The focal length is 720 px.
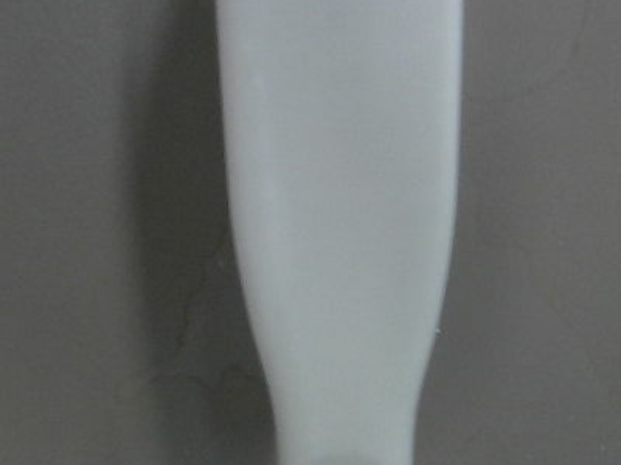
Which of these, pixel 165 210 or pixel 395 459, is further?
pixel 165 210

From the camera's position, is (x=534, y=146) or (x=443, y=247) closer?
(x=443, y=247)

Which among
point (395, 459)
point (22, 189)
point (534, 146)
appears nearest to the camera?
point (395, 459)

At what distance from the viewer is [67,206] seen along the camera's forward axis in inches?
8.16

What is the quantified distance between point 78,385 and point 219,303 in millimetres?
49

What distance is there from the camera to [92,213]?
0.685ft

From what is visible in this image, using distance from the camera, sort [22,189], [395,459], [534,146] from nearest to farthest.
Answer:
[395,459] → [22,189] → [534,146]

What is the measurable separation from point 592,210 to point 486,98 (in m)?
0.05

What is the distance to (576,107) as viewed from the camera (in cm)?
23.5

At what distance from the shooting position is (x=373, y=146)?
128mm

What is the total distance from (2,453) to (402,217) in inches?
5.95

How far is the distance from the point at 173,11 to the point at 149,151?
41mm

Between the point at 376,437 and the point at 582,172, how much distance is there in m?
0.15

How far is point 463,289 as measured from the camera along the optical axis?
233 millimetres

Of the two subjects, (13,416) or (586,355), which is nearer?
(13,416)

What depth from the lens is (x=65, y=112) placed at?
205 millimetres

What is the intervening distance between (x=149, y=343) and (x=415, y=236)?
0.11 meters

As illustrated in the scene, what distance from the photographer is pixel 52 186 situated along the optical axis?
20.6 cm

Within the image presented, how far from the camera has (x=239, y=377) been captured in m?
0.22

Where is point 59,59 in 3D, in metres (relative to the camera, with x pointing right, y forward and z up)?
(-0.072, 0.204, 0.050)

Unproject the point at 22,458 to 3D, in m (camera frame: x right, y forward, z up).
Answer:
(-0.086, 0.210, -0.068)

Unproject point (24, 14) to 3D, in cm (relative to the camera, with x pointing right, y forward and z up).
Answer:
(-8.1, 20.1, 6.2)

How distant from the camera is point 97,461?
0.705 ft
